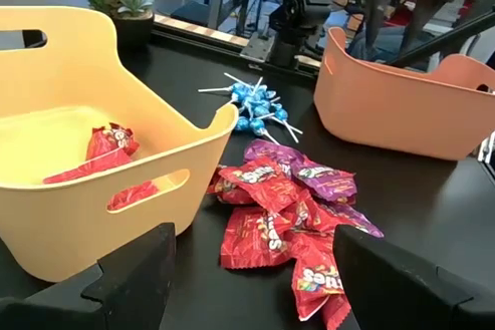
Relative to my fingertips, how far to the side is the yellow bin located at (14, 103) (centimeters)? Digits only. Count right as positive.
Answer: -24.9
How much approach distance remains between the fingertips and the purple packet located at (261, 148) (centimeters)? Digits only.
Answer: 28.6
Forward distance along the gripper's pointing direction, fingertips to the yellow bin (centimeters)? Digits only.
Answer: 27.3
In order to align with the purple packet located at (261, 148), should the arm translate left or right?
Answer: right
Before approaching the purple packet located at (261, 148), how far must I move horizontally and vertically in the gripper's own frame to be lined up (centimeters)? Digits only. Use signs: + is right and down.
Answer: 3.1, 3.9
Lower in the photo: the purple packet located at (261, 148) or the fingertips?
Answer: the fingertips
